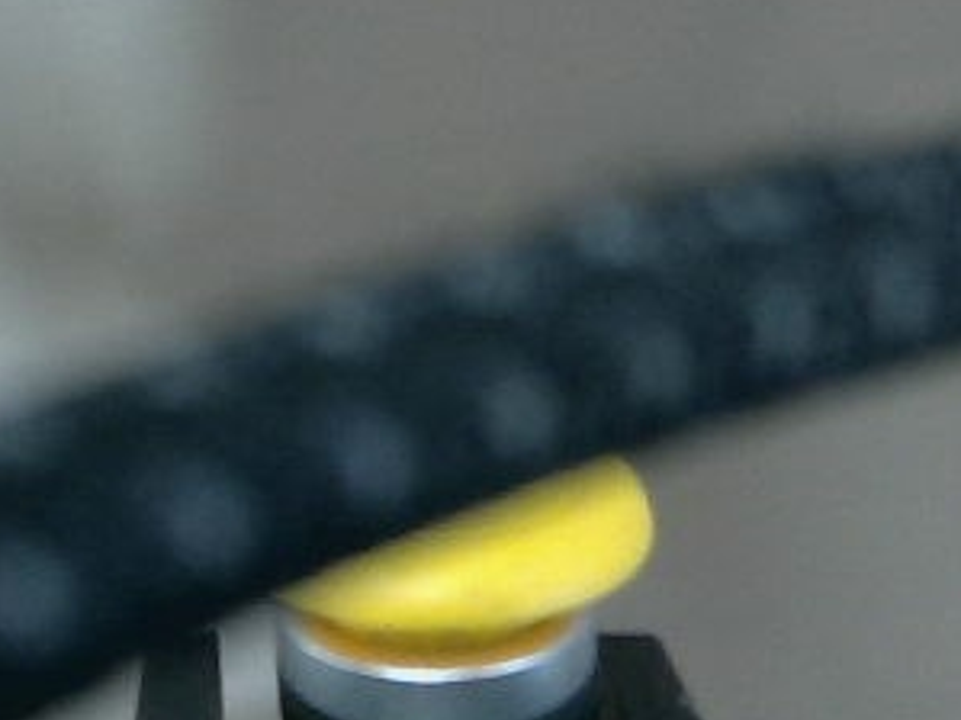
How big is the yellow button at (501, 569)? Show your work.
Actual size: about 3.1 cm
Edges: (344, 635), (647, 510)
Size in pixels = sqrt((647 - 344)^2 + (635 - 510)^2) = 328 px
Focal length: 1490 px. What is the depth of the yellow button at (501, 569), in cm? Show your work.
Distance from the camera = focal length * actual size / size in pixels = 1490 * 3.1 / 328 = 14.1 cm
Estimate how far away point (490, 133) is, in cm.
22.7
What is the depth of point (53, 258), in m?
0.231
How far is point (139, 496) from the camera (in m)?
0.144
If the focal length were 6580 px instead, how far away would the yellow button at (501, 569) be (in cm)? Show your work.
Distance from the camera = focal length * actual size / size in pixels = 6580 * 3.1 / 328 = 62.2 cm
